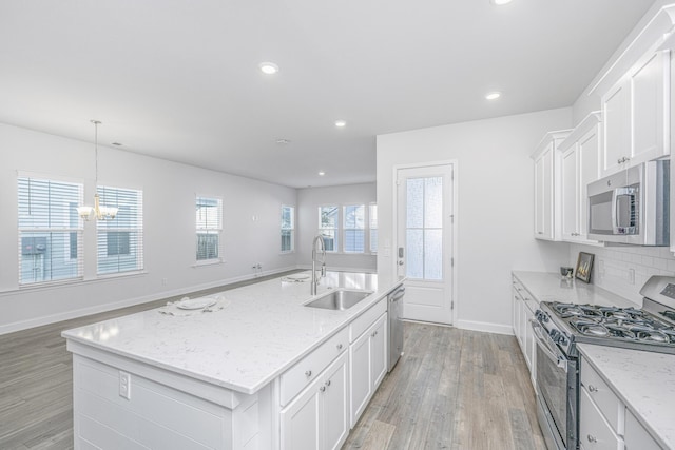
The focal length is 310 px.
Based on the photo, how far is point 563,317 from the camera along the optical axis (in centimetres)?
183

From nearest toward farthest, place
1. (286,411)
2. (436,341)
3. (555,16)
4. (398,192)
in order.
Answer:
1. (286,411)
2. (555,16)
3. (436,341)
4. (398,192)

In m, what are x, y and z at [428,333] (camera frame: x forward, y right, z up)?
(4.04, 1.20, -1.43)

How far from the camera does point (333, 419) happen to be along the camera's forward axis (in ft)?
5.84

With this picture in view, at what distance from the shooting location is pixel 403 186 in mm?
4531

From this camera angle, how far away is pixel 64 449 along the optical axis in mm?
2016

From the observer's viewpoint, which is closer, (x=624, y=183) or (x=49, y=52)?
(x=624, y=183)

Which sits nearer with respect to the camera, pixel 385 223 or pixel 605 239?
pixel 605 239

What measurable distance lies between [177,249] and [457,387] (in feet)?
19.3

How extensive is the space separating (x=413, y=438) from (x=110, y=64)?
3.80 m

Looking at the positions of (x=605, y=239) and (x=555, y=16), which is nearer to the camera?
(x=605, y=239)

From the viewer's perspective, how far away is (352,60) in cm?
262

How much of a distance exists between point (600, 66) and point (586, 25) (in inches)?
31.9

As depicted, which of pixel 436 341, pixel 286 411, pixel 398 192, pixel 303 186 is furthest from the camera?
pixel 303 186

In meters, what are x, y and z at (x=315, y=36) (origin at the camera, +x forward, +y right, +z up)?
(2.29, -0.16, 1.41)

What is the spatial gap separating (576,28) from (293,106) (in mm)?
2628

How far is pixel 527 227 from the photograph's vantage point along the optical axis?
12.7 feet

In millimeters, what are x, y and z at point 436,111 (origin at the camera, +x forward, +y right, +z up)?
(3766, 1210, 1398)

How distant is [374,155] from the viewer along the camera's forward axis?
6023 millimetres

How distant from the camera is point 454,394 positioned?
2.63 metres

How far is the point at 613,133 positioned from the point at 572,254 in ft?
7.25

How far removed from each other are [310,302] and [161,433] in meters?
1.20

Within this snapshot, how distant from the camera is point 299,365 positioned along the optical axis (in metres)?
1.41
